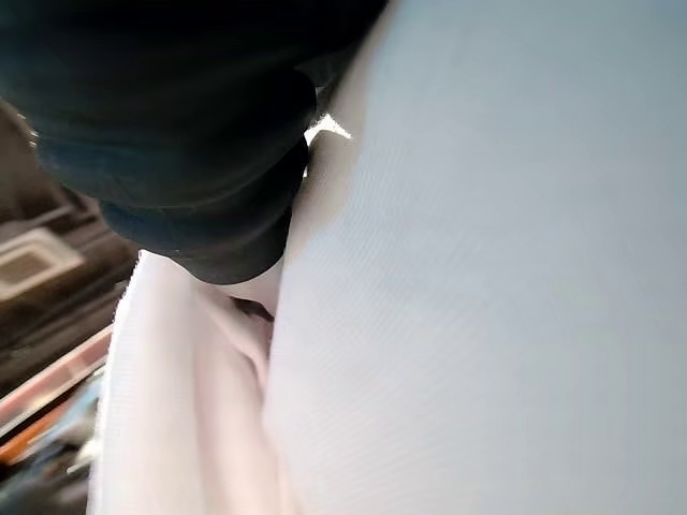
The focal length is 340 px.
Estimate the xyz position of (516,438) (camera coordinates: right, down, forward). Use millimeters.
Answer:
(57, 50, 102)

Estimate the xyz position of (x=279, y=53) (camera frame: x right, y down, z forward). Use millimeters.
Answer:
(-9, -42, 65)

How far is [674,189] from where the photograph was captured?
85 millimetres

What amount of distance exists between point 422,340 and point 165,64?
0.07m

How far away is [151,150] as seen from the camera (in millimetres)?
65

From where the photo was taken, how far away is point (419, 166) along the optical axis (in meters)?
0.09

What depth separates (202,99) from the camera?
6.1 cm

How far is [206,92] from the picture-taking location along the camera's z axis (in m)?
0.06

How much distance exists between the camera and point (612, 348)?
9.2 centimetres

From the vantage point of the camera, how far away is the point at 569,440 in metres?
0.10

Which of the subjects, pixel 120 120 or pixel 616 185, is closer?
pixel 120 120

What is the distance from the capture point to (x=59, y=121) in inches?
2.39

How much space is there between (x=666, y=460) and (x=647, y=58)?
0.344ft

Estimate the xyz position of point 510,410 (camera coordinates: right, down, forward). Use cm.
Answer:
(5.5, 4.1, 10.2)

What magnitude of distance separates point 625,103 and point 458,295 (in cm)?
6.7

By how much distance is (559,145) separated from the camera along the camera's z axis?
0.302 ft

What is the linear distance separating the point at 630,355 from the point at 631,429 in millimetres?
21

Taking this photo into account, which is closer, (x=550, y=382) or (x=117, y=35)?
(x=117, y=35)

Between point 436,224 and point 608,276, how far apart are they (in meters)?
0.05

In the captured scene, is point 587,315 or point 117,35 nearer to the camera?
point 117,35
